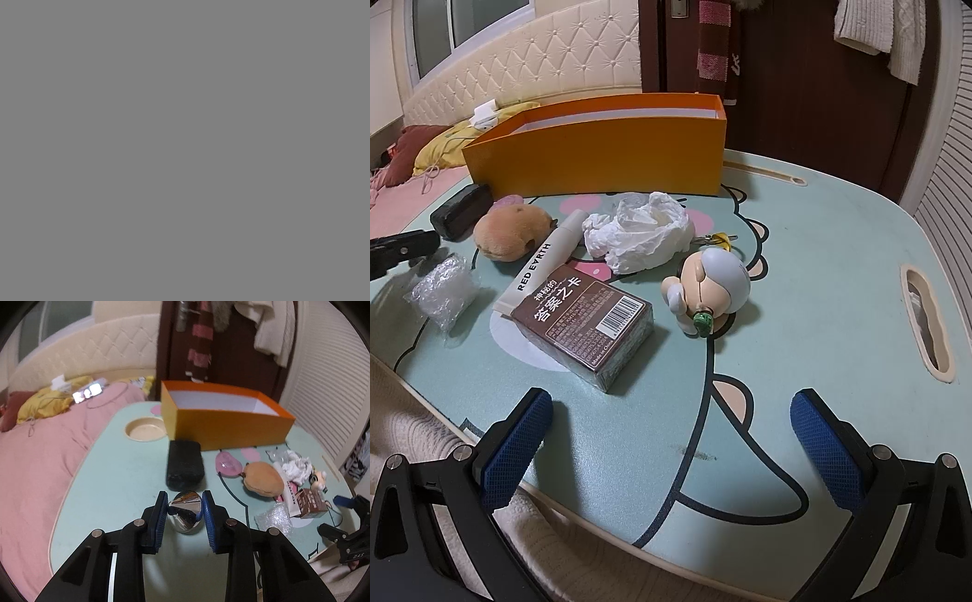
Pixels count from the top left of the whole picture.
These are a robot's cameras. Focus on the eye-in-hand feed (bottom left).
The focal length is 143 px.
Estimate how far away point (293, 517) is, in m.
0.132
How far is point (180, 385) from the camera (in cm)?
24.1
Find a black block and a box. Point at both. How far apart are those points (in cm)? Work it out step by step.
Black block: pixel (185, 466), depth ≈ 14.1 cm
Box: pixel (227, 426), depth ≈ 17.9 cm
Gap in the image plane ≈ 7.5 cm
Depth gap = 17.9 - 14.1 = 3.8 cm
Total distance = sqrt(gap in the image plane^2 + depth gap^2) = sqrt(7.5^2 + 3.8^2) = 8.4 cm
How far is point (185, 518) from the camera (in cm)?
9.5
